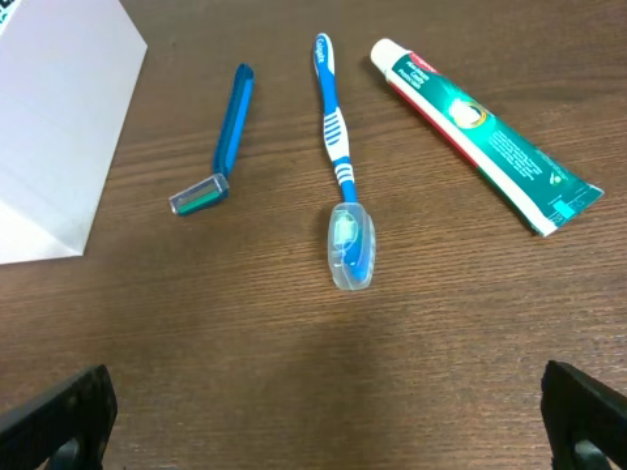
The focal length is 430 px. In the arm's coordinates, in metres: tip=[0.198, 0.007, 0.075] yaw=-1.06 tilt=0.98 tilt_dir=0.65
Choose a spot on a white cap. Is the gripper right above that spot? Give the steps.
White cap: pixel (387, 52)
Spot straight below the gripper: (362, 430)
Offset right in the image ≈ 0.026 m
Offset up in the image ≈ 0.195 m
Image right, in the arm's axes = (cos(yaw), sin(yaw)) = (cos(-1.06), sin(-1.06)) = (0.489, -0.872)
Image up, in the arm's axes = (-sin(yaw), cos(yaw)) = (0.872, 0.489)
Move = offset right × image right + offset up × image up = 0.026 × (0.489, -0.872) + 0.195 × (0.872, 0.489) = (0.183, 0.073) m
Target = tip + move = (0.198, 0.007) + (0.183, 0.073) = (0.381, 0.080) m
Distance to move = √(0.183² + 0.073²) = 0.197 m
Lined up (within 0.02 m)? 0.197 ≥ 0.02, so no
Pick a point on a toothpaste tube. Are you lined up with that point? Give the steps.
Toothpaste tube: pixel (549, 195)
Spot straight below the gripper: (362, 430)
Offset right in the image ≈ 0.090 m
Offset up in the image ≈ 0.095 m
Image right, in the arm's axes = (cos(yaw), sin(yaw)) = (cos(-1.06), sin(-1.06)) = (0.489, -0.872)
Image up, in the arm's axes = (-sin(yaw), cos(yaw)) = (0.872, 0.489)
Move = offset right × image right + offset up × image up = 0.090 × (0.489, -0.872) + 0.095 × (0.872, 0.489) = (0.127, -0.032) m
Target = tip + move = (0.198, 0.007) + (0.127, -0.032) = (0.325, -0.025) m
Distance to move = √(0.127² + (-0.032)²) = 0.131 m
Lined up (within 0.02 m)? 0.131 ≥ 0.02, so no
